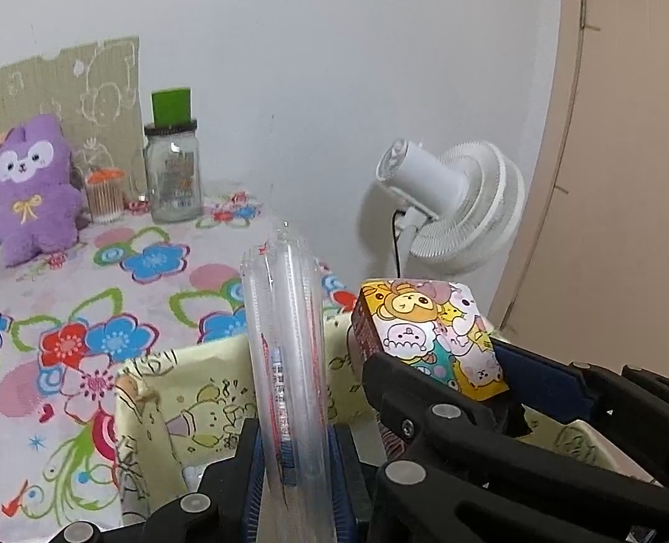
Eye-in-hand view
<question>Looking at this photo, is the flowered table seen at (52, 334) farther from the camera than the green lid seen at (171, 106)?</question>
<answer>no</answer>
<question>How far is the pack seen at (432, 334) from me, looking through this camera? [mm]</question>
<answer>I'd estimate 136 millimeters.</answer>
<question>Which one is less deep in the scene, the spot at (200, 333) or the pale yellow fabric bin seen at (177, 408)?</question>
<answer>The closer one is the pale yellow fabric bin seen at (177, 408).</answer>
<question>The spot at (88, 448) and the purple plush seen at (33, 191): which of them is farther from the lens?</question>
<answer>It's the purple plush seen at (33, 191).</answer>
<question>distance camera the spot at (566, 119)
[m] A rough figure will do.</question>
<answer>0.91 meters or so.</answer>
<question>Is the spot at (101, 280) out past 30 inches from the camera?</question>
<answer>no</answer>
